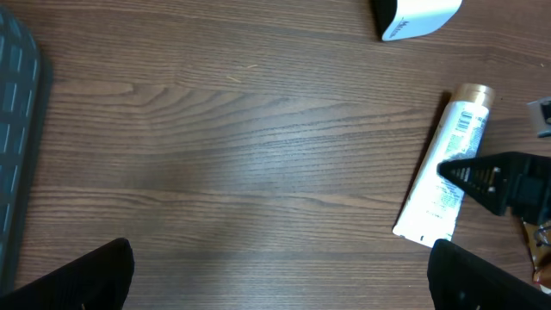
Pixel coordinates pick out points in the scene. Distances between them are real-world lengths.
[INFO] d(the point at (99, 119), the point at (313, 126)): 25.2cm
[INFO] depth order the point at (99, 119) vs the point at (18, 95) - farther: The point at (99, 119)
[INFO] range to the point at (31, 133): 29.4cm
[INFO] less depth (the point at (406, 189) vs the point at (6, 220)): The point at (6, 220)
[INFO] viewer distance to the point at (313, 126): 35.6cm
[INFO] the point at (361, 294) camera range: 35.3cm
